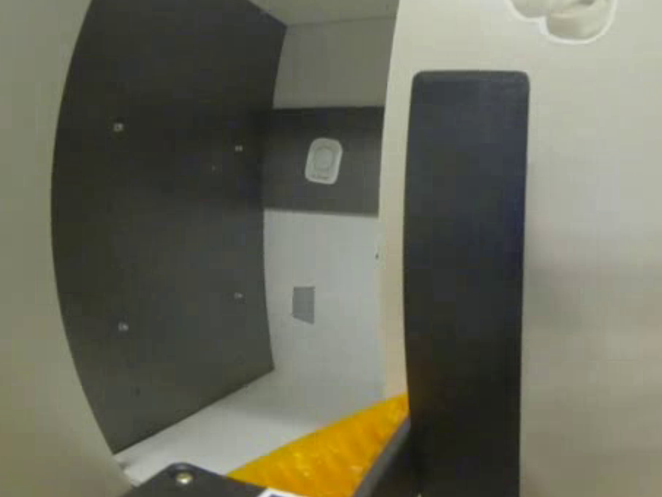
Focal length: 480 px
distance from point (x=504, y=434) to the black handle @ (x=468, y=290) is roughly 4.6cm
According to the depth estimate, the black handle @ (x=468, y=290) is 10.5cm from the camera.
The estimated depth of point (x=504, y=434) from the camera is 10.9cm.
